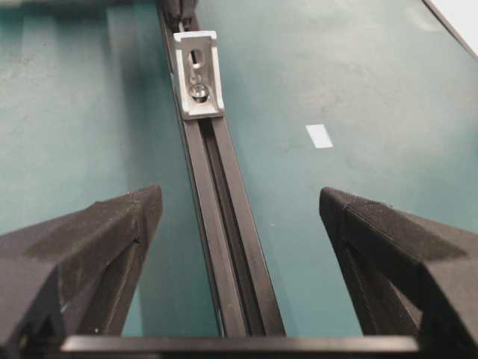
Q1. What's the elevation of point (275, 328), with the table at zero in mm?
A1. 42

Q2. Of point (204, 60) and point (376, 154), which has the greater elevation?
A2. point (204, 60)

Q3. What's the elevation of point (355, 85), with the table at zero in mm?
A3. 0

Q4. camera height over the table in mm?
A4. 185

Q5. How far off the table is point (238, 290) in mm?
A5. 38

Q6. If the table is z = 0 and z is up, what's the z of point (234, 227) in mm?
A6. 36

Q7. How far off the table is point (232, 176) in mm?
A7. 38

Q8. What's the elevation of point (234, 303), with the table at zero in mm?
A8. 41

